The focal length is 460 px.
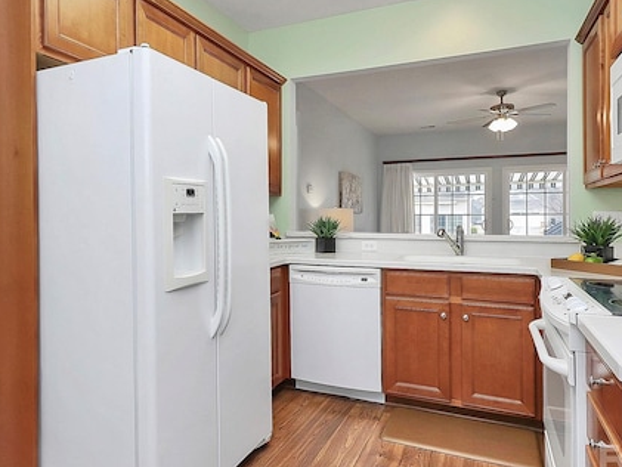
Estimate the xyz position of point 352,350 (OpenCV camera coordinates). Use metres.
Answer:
(0.25, 0.72, 2.88)

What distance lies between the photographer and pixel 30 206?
1612 millimetres

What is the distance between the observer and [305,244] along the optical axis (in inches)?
141

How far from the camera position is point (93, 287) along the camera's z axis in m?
1.56

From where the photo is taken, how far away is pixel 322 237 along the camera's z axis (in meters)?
3.50

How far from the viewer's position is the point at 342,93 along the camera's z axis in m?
5.18

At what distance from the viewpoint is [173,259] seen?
5.30 feet

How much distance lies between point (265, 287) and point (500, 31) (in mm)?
2275

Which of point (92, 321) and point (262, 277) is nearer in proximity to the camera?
point (92, 321)

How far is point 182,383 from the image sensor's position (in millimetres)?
1664

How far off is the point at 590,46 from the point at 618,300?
1710mm

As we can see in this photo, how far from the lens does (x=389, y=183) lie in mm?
7505

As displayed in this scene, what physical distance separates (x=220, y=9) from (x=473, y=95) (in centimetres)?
330

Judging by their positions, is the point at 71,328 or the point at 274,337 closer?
the point at 71,328

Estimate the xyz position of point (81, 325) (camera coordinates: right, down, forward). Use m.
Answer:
(-0.81, 0.33, 1.58)

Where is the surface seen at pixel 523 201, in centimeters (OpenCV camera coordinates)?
(310, -48, 698)

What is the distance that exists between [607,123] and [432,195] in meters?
5.25

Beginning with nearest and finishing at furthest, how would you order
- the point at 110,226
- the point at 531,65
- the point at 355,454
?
the point at 110,226 < the point at 355,454 < the point at 531,65

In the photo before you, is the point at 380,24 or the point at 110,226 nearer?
the point at 110,226

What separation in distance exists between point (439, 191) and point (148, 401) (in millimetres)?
6515

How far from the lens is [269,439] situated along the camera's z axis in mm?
2364

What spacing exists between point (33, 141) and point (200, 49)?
1261 mm

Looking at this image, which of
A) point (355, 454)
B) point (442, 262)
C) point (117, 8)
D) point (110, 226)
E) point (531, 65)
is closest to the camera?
point (110, 226)
